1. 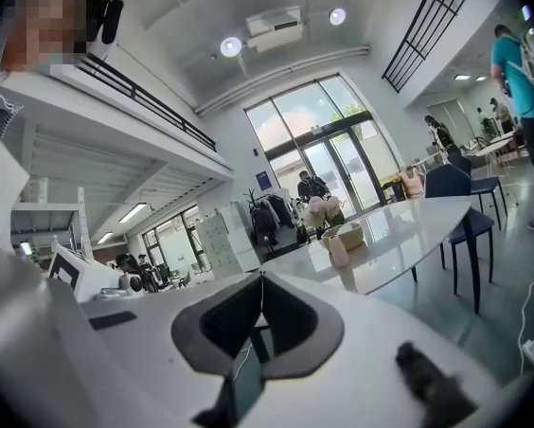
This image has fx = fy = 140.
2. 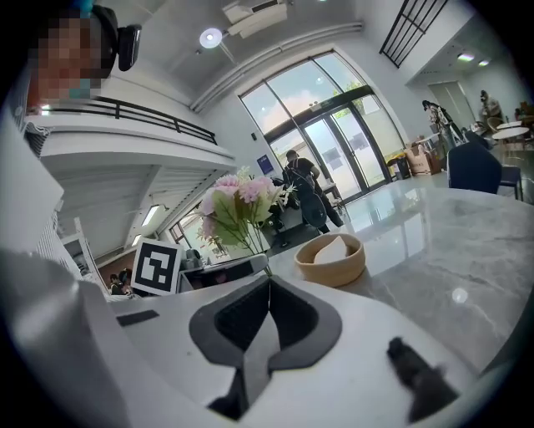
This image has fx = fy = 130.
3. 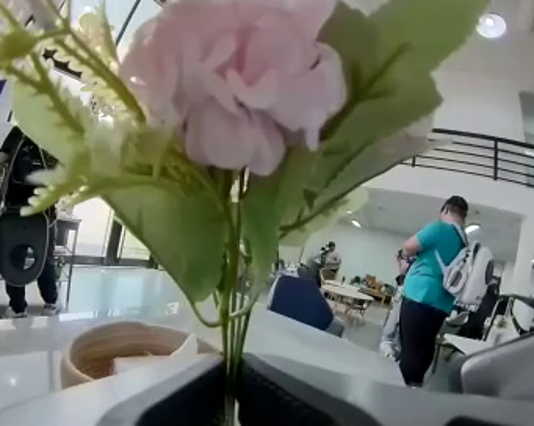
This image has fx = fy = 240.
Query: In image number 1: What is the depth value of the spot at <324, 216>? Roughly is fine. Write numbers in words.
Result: Two feet
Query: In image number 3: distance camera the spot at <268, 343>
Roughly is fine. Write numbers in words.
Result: Two feet
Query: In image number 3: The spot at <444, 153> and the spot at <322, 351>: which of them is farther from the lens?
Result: The spot at <444, 153>
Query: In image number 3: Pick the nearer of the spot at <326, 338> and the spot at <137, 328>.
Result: The spot at <137, 328>
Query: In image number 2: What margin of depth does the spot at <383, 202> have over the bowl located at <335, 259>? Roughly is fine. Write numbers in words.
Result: Six feet
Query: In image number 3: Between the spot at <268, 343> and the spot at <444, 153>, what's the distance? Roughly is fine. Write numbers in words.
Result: Seventeen feet
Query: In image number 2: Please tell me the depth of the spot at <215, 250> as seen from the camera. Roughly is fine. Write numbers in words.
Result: Fifteen feet
